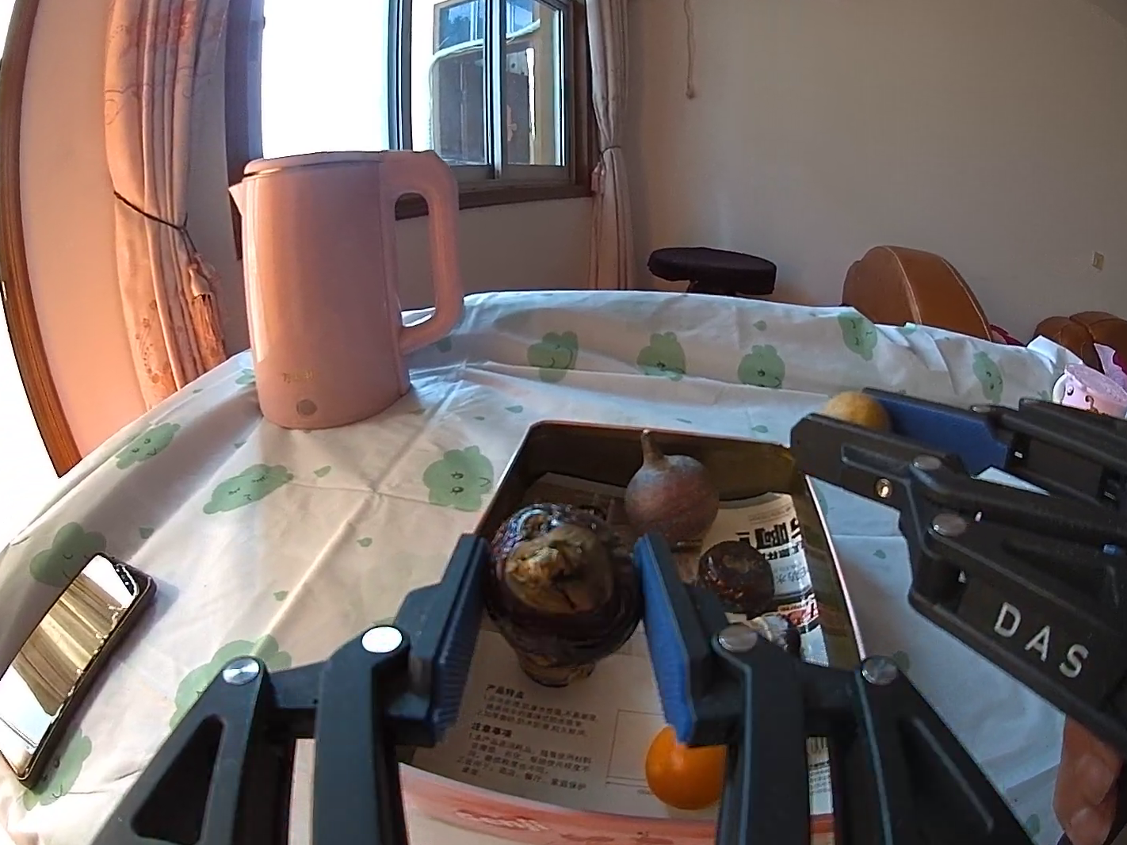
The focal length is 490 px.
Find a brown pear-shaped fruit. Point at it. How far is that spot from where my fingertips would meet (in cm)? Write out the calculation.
Where the fingertips would meet: at (560, 551), depth ≈ 13.1 cm
Brown pear-shaped fruit: at (674, 496), depth ≈ 22.0 cm
Forward = object depth - fingertip depth = 22.0 - 13.1 = 8.9 cm
Right of the fingertips ≈ 5.3 cm
Down from the fingertips ≈ -0.1 cm
Straight-line distance = √(forward² + right² + down²) = √(8.9² + 5.3² + (-0.1)²) = 10.4 cm
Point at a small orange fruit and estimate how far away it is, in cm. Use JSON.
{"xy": [686, 778], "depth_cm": 11.3}
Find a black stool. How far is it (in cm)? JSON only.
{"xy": [713, 270], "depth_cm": 193.5}
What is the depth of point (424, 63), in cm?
123.6
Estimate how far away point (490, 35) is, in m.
1.41
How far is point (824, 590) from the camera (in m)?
0.17
